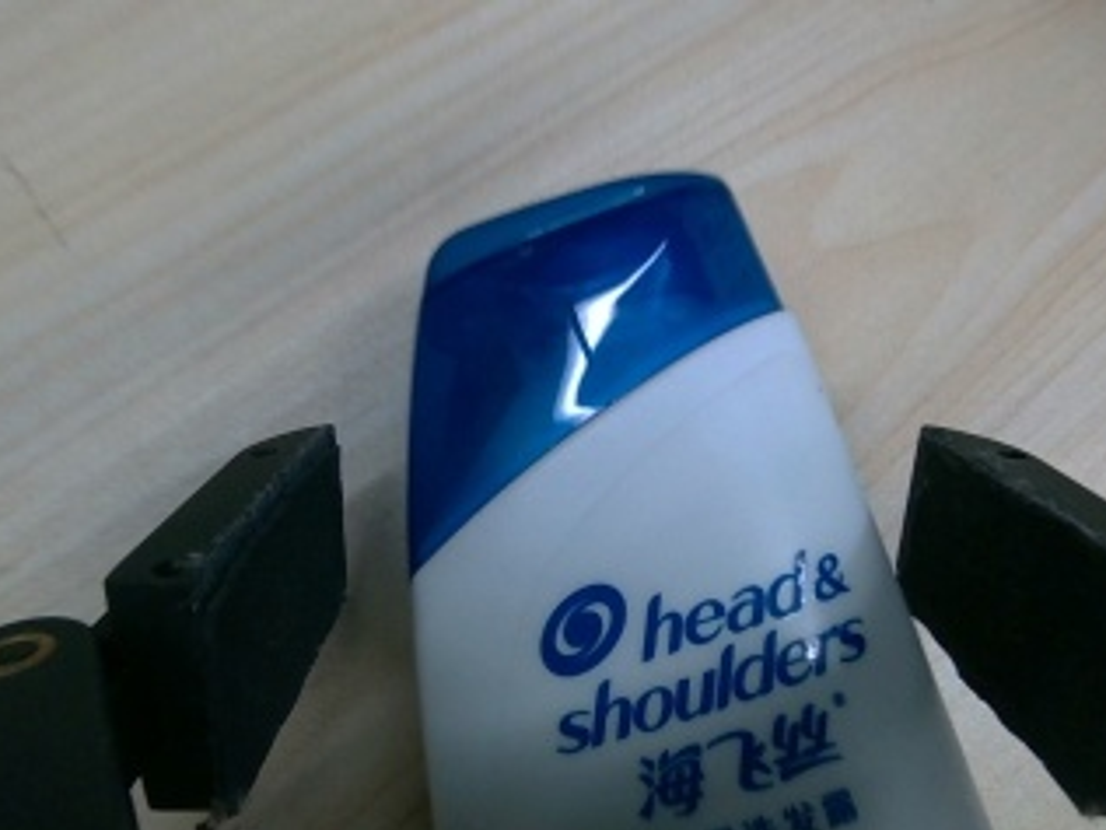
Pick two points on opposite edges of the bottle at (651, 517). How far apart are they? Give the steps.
Actual span ≈ 5.0 cm
Edge pixels: (411, 535), (861, 503)
Span in pixels = √((861 - 411)² + (535 - 503)²) = 451 px
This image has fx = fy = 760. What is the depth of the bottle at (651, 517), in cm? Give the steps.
Distance = focal length · actual span / span in pixels = 760 · 5.0 / 451 = 8.4 cm
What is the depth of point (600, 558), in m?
0.08
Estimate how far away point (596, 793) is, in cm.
7.3
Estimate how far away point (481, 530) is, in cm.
8.0
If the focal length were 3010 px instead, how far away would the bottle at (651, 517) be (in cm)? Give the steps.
Distance = focal length · actual span / span in pixels = 3010 · 5.0 / 451 = 33.4 cm
